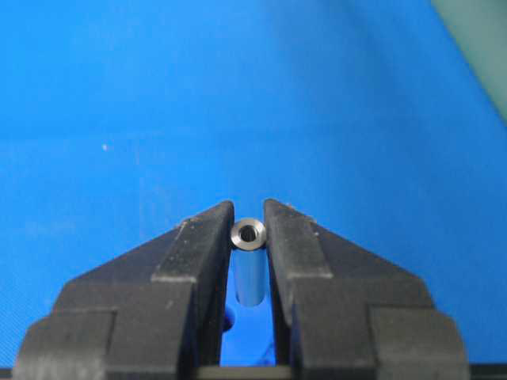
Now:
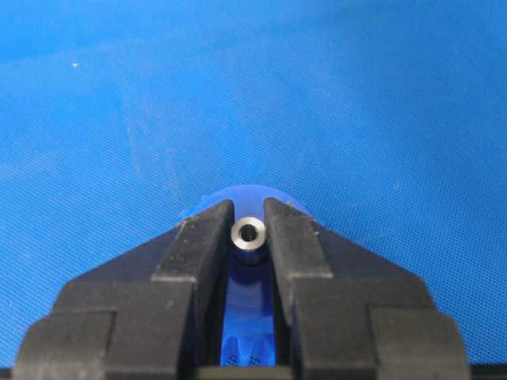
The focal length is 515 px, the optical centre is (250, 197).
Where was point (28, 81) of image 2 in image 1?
[65, 156]
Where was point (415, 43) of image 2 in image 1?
[381, 164]
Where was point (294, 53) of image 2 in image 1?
[282, 160]
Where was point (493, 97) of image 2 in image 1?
[435, 219]
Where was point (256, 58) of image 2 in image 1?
[250, 160]
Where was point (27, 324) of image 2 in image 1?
hidden
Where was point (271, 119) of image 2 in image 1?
[255, 215]
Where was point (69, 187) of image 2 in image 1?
[87, 251]
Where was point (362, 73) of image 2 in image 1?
[334, 185]
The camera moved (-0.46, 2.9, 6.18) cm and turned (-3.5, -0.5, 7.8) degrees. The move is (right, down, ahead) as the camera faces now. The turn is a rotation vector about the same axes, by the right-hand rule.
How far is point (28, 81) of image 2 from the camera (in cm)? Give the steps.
In image 1: (65, 156)
Lens distortion: small
Corrected for the turn = (65, 156) rotated by (3.5, 0.5, -7.8) degrees = (63, 150)
Disparity in y = 150 - 81 = 69 px
Pixels from centre = 150 - 197 = -47 px
Depth = (focal length · move down - pixels from centre · move ahead) / disparity = (515 · 2.9 - (-47) · 6.18) / 69 = (1493.5 - (-290.46)) / 69 = 1783.96 / 69 = 25.9 cm
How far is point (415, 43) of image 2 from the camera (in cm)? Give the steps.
In image 1: (381, 164)
Lens distortion: small
Corrected for the turn = (381, 164) rotated by (3.5, 0.5, -7.8) degrees = (379, 114)
Disparity in y = 114 - 43 = 71 px
Pixels from centre = 114 - 197 = -83 px
Depth = (focal length · move down - pixels from centre · move ahead) / disparity = (515 · 2.9 - (-83) · 6.18) / 71 = (1493.5 - (-512.94)) / 71 = 2006.44 / 71 = 28.3 cm
